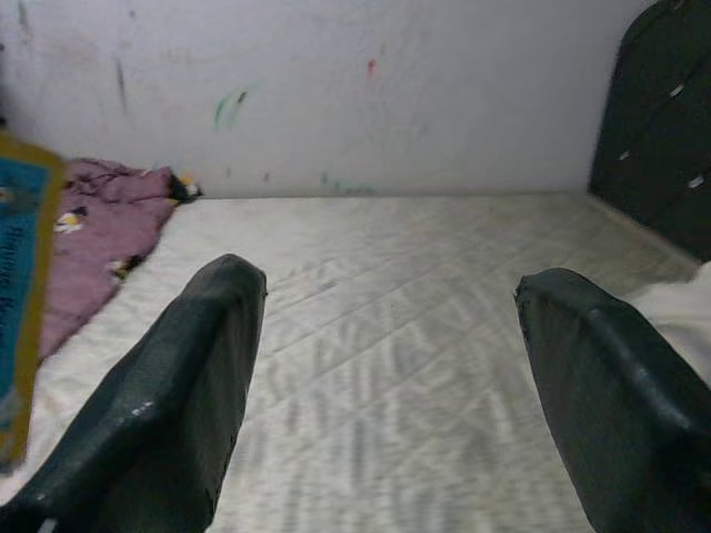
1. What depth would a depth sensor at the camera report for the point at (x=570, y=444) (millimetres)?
Roughly 81 millimeters
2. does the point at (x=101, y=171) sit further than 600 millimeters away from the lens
Yes
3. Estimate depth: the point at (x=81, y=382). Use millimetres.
Roughly 698 millimeters
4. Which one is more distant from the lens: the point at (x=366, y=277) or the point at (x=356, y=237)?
The point at (x=356, y=237)
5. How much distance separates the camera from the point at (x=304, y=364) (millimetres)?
Roughly 724 millimeters
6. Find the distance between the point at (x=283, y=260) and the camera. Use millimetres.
Roughly 1050 millimeters
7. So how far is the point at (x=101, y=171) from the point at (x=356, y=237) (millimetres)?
Roughly 823 millimeters
